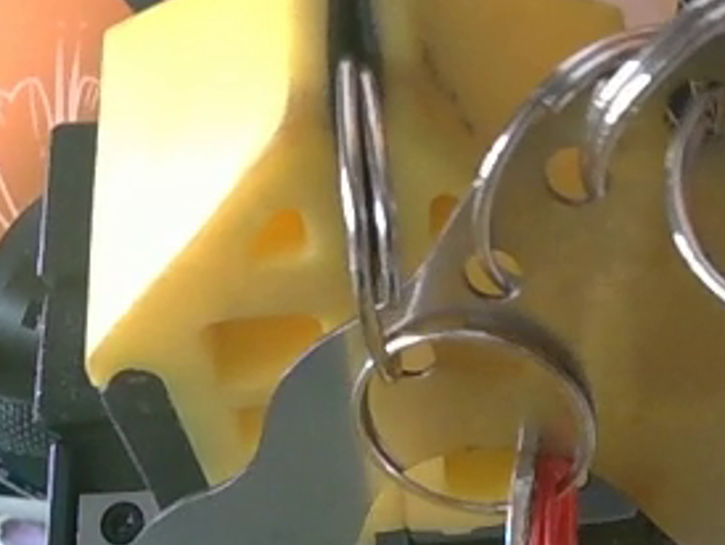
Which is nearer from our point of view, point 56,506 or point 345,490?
point 345,490

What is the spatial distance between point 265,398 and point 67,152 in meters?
0.078

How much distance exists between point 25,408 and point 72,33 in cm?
54.7

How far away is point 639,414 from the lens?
8.6 centimetres

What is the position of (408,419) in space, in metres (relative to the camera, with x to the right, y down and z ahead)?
(0.004, 0.012, 0.088)

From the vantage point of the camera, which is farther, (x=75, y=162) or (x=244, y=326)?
(x=75, y=162)

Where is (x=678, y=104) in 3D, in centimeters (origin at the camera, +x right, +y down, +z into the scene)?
(2.4, -1.3, 7.7)

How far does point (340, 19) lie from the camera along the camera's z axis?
0.074 meters

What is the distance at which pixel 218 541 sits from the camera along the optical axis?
0.349ft

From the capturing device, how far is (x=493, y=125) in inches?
3.02

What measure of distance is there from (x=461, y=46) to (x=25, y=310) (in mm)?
169

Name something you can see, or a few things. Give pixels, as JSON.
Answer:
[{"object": "keyring", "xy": [361, 157]}, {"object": "small ring", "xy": [461, 395]}]

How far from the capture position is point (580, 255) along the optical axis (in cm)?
8.1

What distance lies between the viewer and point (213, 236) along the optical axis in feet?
0.259

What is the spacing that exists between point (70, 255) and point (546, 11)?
3.49 inches

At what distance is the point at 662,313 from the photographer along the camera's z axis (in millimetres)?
83

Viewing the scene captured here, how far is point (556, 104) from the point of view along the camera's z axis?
0.078 m
